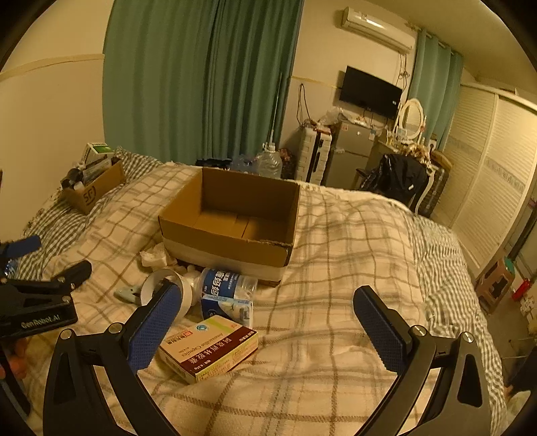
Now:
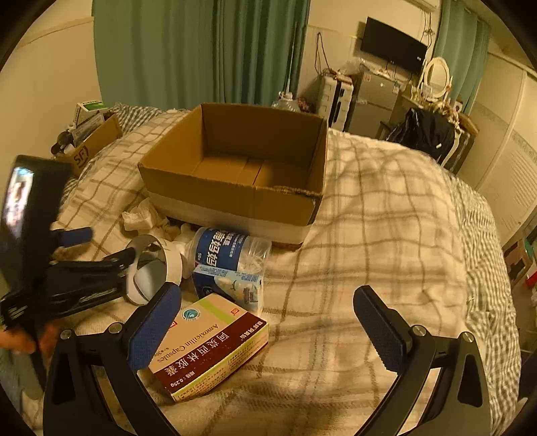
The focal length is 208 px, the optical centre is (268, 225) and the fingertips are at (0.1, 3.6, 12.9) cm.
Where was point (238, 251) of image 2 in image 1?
[234, 285]
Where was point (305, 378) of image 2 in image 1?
[286, 365]
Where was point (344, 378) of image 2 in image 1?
[314, 365]
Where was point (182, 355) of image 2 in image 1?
[200, 351]
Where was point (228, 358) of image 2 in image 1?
[232, 353]
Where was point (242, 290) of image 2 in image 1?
[239, 310]
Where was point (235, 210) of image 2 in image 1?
[231, 255]
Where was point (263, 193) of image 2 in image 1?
[252, 244]
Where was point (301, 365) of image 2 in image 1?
[282, 358]
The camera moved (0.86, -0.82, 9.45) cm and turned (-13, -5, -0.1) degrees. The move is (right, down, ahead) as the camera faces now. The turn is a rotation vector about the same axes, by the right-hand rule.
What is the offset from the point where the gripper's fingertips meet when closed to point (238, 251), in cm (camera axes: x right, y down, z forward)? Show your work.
Match in image 1: (234, 285)
Lens distortion: small
Without the rotation = (234, 285) rotated by (13, 5, 0.1) degrees = (253, 236)
Parallax in x = 253 - 238 = 15 px
Pixels from centre = 253 - 268 = -15 px
Depth = (focal length * move right - pixels from centre * move ahead) / parallax = (208 * 0.86 - (-15) * 9.45) / 15 = (178.88 - (-141.75)) / 15 = 320.63 / 15 = 21.4 cm
Right of the camera = (x - centre x) * depth / focal length = (238 - 268) * 21.4 / 208 = -3.1 cm
Down from the camera = (y - centre y) * depth / focal length = (251 - 225) * 21.4 / 208 = 2.7 cm
From the fingertips = (right, down, depth) - fingertips = (-3.1, 2.7, 21.4) - (0.1, 3.6, 12.9) = (-3.2, -0.9, 8.5) cm
Would closing now pinch that exact spot? no
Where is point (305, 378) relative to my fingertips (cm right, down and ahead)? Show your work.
Match in image 1: (286, 365)
Lens distortion: large, but it mostly cancels out here
Without the rotation = (286, 365) rotated by (13, 5, 0.1) degrees = (301, 306)
Parallax in y = 306 - 378 = -72 px
Pixels from centre = 306 - 225 = 81 px
Depth = (focal length * move down - pixels from centre * move ahead) / parallax = (208 * (-0.82) - 81 * 9.45) / (-72) = (-170.56 - 765.45) / (-72) = -936.01 / (-72) = 13.0 cm
Right of the camera ~ 3.0 cm
Down from the camera ~ 12.2 cm
From the fingertips = (right, down, depth) - fingertips = (3.0, 12.2, 13.0) - (0.1, 3.6, 12.9) = (2.9, 8.6, 0.1) cm
Would closing now pinch that exact spot? no
